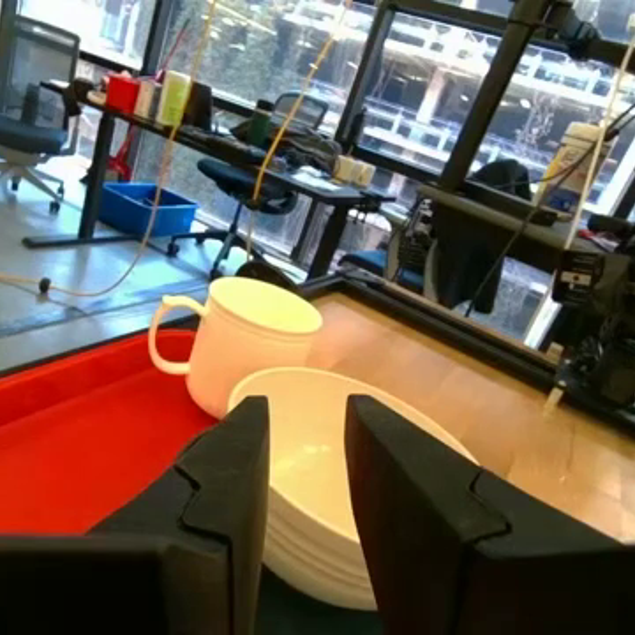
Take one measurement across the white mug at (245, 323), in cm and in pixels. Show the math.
Real size: about 11.5 cm
Edge pixels: (168, 372), (292, 294)
Size in pixels = sqrt((292 - 168)^2 + (372 - 294)^2) = 146 px
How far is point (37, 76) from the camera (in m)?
3.549
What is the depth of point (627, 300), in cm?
54.2
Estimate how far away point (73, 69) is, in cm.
355.8
